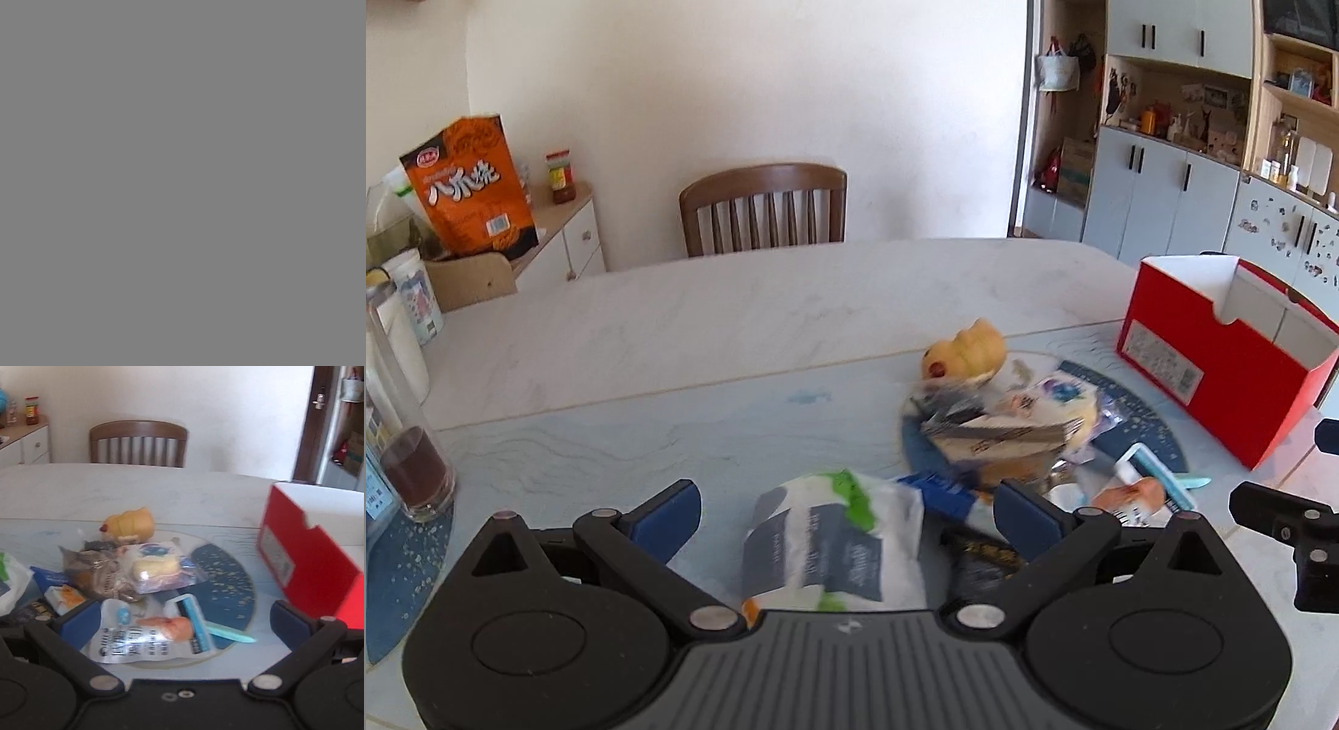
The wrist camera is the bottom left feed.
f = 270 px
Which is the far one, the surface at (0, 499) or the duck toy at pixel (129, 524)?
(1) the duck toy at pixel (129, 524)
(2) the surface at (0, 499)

2

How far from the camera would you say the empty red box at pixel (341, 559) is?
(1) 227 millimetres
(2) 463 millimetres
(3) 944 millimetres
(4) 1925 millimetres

1

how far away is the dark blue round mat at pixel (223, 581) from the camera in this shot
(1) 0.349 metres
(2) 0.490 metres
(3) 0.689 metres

1

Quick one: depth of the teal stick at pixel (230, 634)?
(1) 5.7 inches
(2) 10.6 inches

2

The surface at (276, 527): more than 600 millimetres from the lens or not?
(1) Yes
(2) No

2

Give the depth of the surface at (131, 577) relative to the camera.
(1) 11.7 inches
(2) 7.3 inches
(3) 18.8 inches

1

